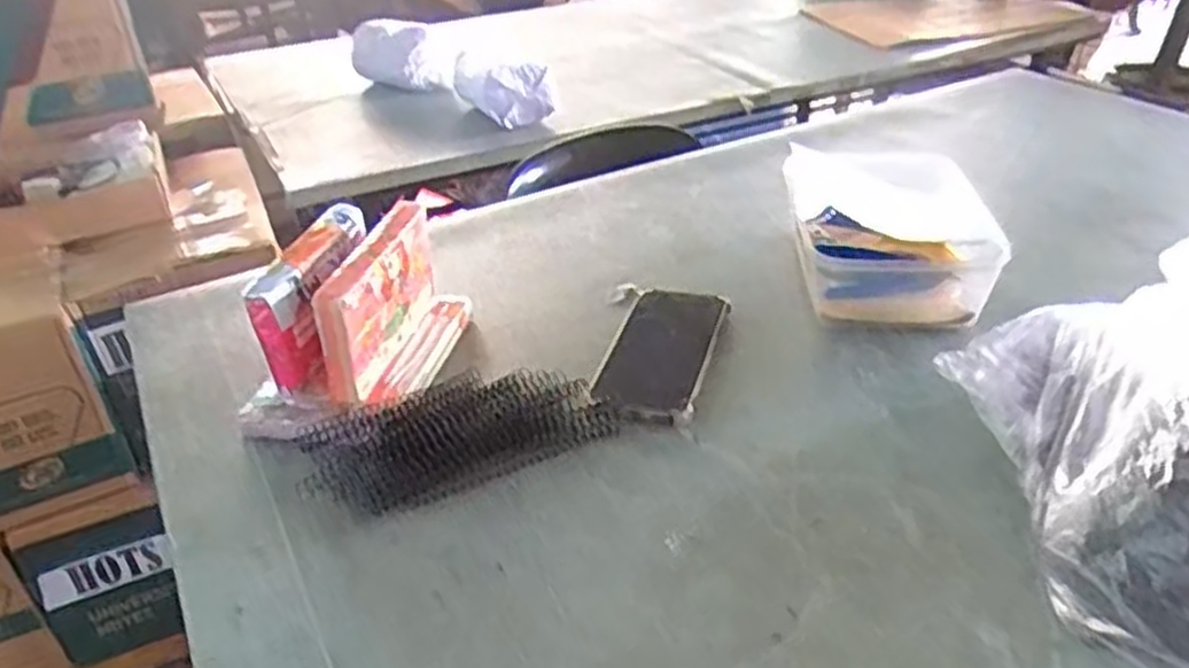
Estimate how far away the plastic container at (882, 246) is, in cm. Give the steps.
Edge pixels: (796, 242), (1010, 242)
True span across the view ~ 19.9 cm
Apparent span = 1010 - 796 = 214 px
Focal length ~ 880 px
Distance = focal length * true span / apparent span = 880 * 19.9 / 214 = 81.8 cm
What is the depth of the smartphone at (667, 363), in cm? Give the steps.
Edge pixels: (680, 291), (636, 421)
True span across the view ~ 11.3 cm
Apparent span = sqrt((680 - 636)**2 + (421 - 291)**2) = 137 px
Distance = focal length * true span / apparent span = 880 * 11.3 / 137 = 72.6 cm
